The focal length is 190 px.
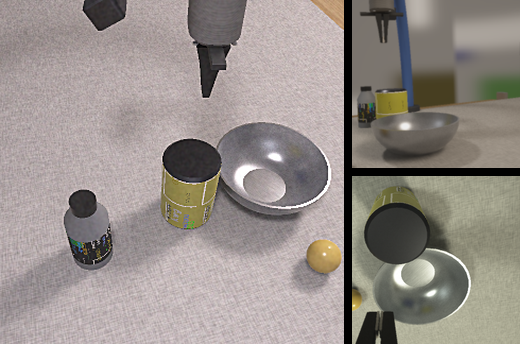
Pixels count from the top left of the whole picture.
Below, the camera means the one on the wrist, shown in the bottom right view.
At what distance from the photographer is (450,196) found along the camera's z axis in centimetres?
30.2

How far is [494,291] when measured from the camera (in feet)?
1.39

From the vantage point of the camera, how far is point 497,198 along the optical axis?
1.050 feet

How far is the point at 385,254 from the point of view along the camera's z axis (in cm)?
20.8

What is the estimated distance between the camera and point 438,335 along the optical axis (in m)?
0.47

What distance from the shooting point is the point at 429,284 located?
376 mm

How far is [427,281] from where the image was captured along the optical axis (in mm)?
373

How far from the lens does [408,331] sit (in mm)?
444

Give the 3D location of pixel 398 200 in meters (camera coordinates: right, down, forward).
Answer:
(-0.040, -0.062, 0.193)

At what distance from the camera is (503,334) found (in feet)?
1.65
